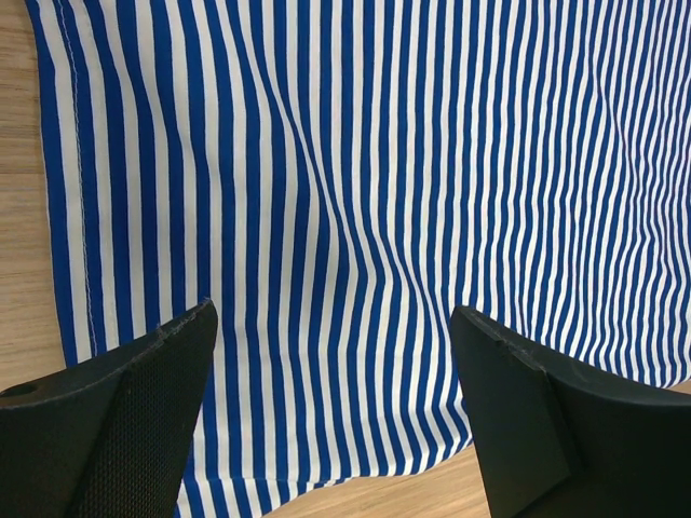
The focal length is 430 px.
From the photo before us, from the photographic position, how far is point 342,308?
19.6 centimetres

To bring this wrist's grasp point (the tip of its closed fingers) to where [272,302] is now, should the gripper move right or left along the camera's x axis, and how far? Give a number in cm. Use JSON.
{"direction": "left", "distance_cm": 2.8}

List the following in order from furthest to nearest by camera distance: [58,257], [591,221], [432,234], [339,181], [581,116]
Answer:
[591,221] > [581,116] > [432,234] > [339,181] > [58,257]

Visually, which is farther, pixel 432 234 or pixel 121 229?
pixel 432 234

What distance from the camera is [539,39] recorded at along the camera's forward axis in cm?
21.6

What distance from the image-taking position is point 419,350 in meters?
0.214

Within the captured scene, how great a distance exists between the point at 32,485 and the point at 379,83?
0.176m

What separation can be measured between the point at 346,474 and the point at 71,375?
0.149m

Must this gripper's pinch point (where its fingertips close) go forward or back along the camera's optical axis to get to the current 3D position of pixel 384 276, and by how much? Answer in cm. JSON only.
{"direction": "forward", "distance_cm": 4.9}

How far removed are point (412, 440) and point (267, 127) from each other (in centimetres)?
16.3

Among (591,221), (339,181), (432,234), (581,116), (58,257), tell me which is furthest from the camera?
(591,221)

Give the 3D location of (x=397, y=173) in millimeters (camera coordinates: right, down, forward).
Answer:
(24, -41, 197)

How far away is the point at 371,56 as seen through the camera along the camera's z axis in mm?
181

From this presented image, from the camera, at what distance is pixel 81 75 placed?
0.139 meters

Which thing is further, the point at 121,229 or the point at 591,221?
the point at 591,221

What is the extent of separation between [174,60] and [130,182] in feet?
0.152

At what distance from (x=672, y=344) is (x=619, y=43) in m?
0.216

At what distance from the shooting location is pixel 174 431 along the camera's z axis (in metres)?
0.109

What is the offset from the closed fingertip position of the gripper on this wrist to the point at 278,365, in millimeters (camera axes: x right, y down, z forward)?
(-27, 28, 38)

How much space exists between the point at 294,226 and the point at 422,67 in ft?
0.309

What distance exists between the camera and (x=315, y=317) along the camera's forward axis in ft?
0.627

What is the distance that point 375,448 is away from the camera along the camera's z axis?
0.669ft

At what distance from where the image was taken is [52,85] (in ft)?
0.447

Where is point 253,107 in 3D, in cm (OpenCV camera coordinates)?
(-3.6, -6.0, 16.4)

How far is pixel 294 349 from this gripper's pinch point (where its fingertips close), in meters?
0.049

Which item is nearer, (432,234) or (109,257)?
(109,257)

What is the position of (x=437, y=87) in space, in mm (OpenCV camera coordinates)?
(43, -81, 198)
